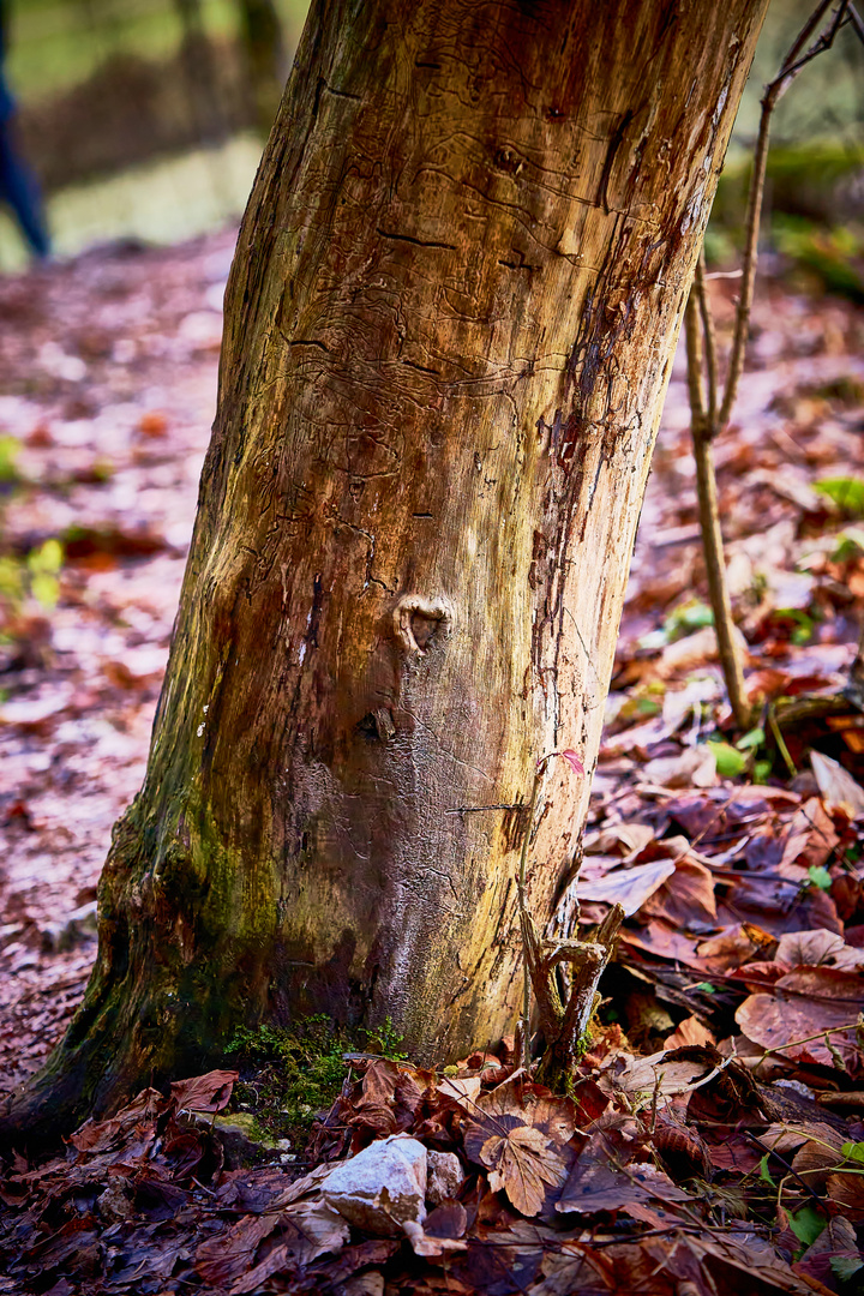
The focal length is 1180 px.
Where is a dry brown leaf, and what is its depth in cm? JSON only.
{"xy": [522, 1140], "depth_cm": 76.9}
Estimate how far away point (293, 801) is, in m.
0.83
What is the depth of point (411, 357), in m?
0.77
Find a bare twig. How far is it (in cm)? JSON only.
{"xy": [713, 520], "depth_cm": 120.4}
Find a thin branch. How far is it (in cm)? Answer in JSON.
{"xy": [526, 917], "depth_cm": 80.6}
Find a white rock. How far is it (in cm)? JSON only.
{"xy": [381, 1186], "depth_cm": 71.3}
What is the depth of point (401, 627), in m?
0.80
